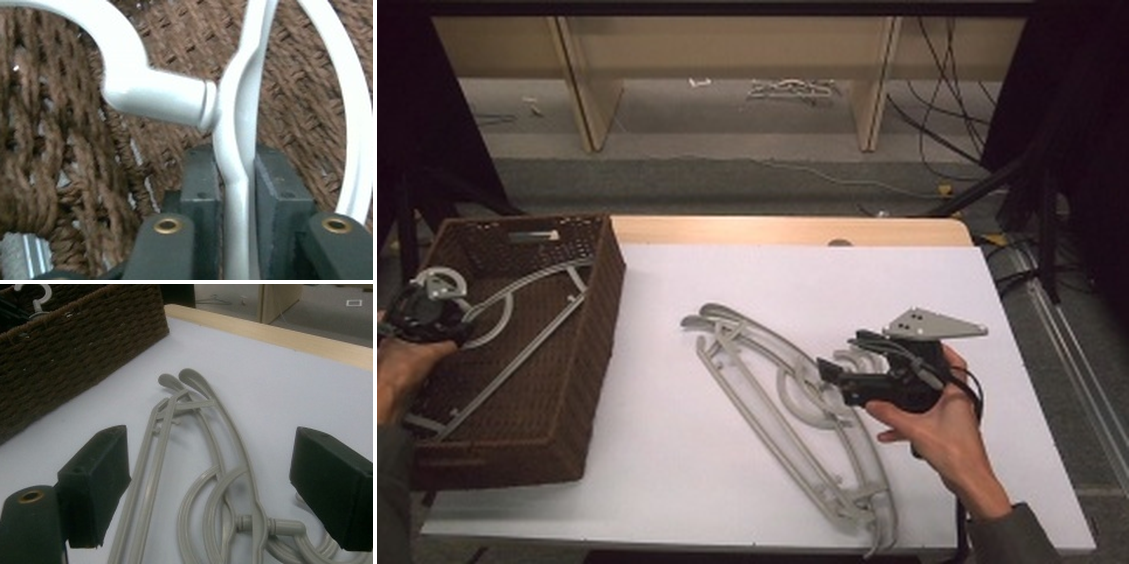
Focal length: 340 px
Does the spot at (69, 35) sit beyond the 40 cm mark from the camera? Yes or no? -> no
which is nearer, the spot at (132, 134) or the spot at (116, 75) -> spot at (116, 75)
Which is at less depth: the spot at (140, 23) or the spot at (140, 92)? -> spot at (140, 92)
